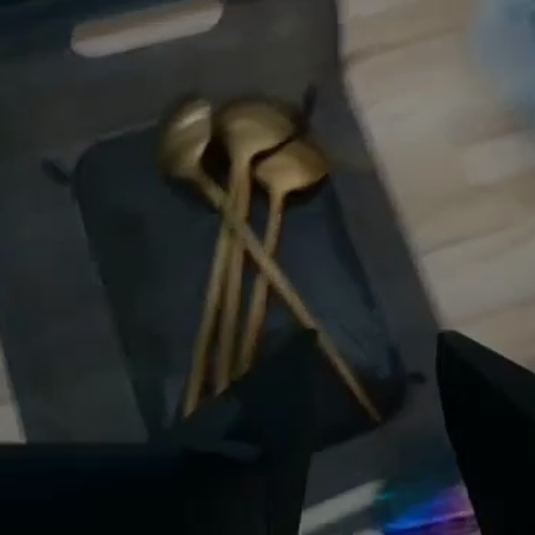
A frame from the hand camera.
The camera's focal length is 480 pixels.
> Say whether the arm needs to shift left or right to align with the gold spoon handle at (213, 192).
left
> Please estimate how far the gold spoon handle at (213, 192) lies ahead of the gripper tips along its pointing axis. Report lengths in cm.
11.7
